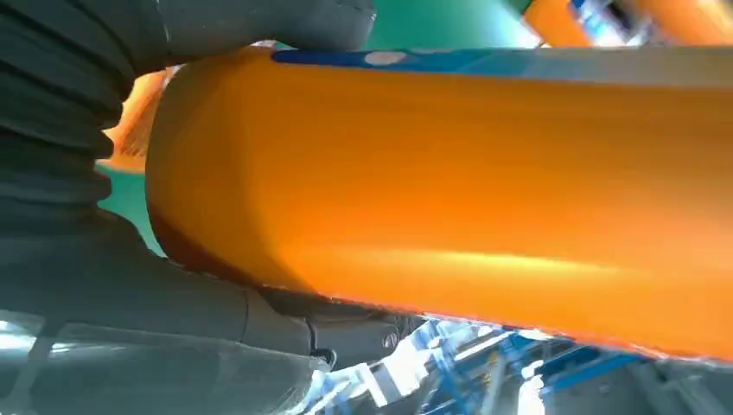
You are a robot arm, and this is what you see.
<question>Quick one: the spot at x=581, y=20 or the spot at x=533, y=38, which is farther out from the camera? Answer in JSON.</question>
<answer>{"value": "spot at x=533, y=38"}</answer>
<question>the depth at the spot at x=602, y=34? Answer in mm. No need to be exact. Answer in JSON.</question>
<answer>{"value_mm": 438}</answer>
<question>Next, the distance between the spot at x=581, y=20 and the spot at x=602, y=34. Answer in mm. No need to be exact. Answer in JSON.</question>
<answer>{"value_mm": 29}</answer>
